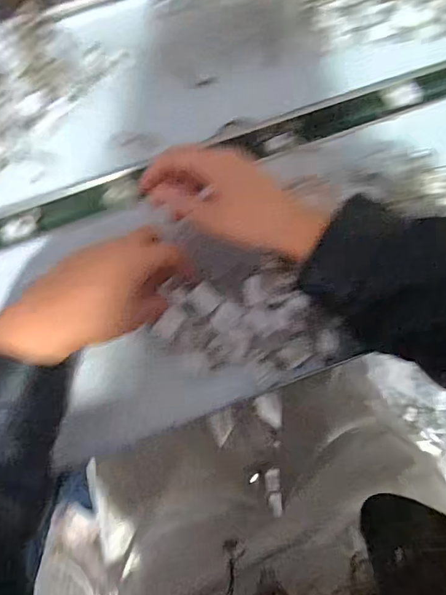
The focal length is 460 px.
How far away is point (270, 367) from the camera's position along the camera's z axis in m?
0.382

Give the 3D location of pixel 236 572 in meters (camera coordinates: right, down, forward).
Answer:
(0.014, 0.269, 0.457)

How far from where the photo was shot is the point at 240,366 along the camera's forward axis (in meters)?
0.383

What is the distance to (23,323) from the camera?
0.973 ft

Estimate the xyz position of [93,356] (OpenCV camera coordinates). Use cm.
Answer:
(-11.1, 5.1, 40.4)

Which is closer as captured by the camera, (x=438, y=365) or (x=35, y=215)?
(x=438, y=365)

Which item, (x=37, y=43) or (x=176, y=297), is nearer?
(x=176, y=297)

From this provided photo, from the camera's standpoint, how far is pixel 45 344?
29.7 centimetres

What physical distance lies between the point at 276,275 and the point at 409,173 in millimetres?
158

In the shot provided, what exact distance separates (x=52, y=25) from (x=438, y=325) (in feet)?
1.619

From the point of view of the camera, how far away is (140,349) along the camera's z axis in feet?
1.321

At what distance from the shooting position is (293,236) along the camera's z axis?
0.388 meters

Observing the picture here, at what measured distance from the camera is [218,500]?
518 millimetres

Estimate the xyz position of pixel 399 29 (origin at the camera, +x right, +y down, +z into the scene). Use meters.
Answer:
(0.187, -0.284, 0.473)

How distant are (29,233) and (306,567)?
422 mm

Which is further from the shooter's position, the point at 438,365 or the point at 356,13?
the point at 356,13

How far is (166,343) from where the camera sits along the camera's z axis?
40.2 centimetres

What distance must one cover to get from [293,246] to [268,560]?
0.311 meters

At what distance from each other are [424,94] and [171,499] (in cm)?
52.2

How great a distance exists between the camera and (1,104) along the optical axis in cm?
46.4

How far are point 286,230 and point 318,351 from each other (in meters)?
0.106
